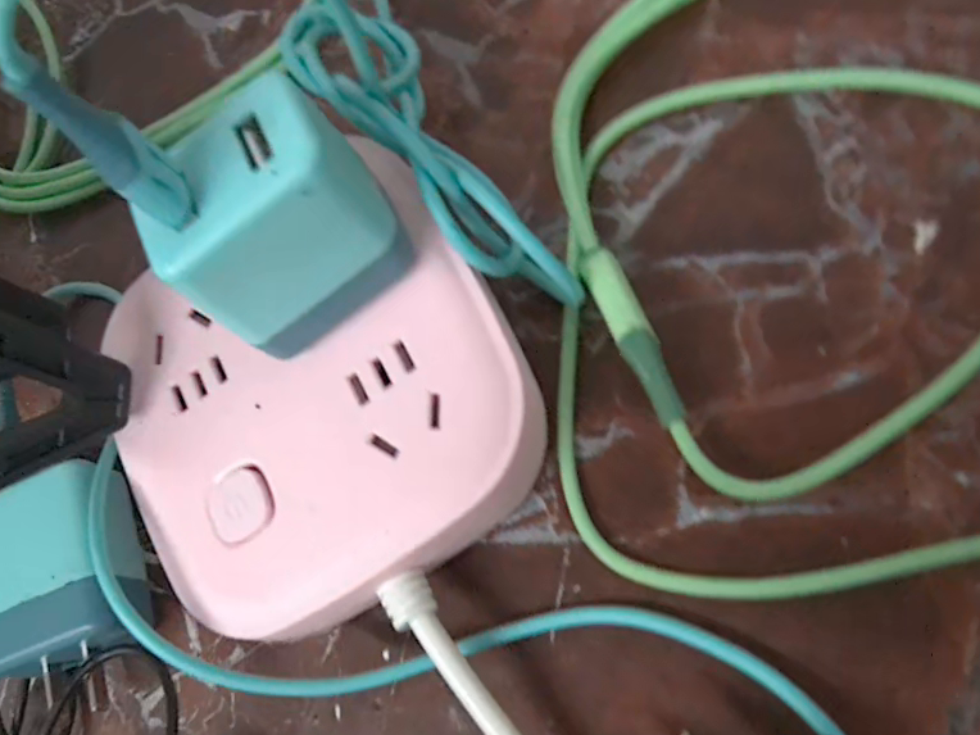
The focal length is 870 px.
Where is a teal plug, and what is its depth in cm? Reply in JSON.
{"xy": [277, 226], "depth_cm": 16.5}
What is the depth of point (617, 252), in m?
0.213
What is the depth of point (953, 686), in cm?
17.3
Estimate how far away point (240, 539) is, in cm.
20.2
